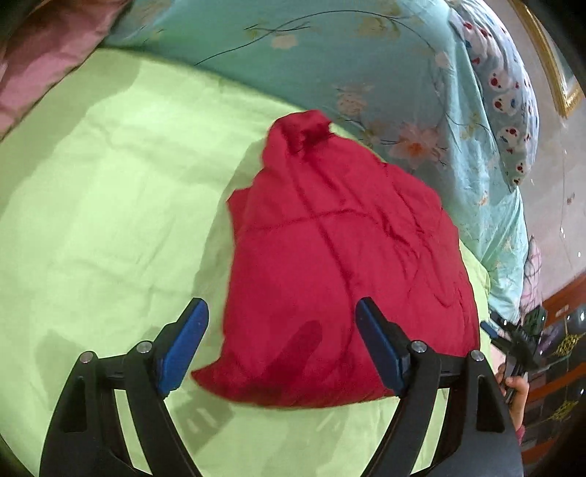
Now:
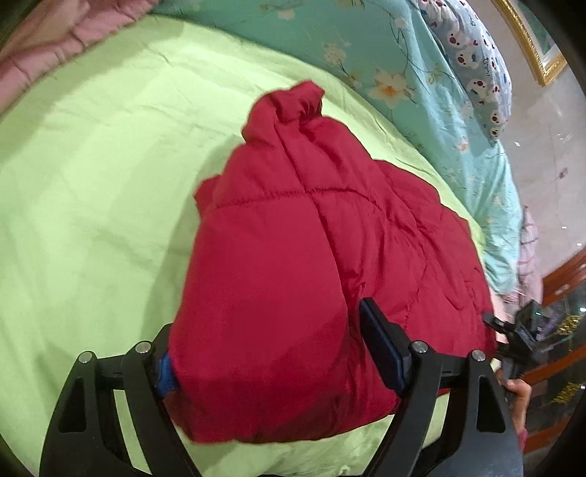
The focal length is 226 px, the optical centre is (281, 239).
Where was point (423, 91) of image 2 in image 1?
[455, 150]
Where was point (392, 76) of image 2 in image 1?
[421, 132]
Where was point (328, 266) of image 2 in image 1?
moved
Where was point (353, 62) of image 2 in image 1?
[375, 113]
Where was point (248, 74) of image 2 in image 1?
[230, 153]
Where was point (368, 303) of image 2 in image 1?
on the gripper
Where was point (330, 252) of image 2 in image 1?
moved
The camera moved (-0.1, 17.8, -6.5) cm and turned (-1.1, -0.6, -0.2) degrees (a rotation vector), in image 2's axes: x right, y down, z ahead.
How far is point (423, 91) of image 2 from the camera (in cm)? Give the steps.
Match in image 1: (455, 150)
Lens distortion: too large to triangulate
Estimated depth ~ 37.6 cm
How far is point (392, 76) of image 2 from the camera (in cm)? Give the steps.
Match in image 1: (421, 132)
Lens distortion: too large to triangulate
Estimated depth ~ 37.3 cm
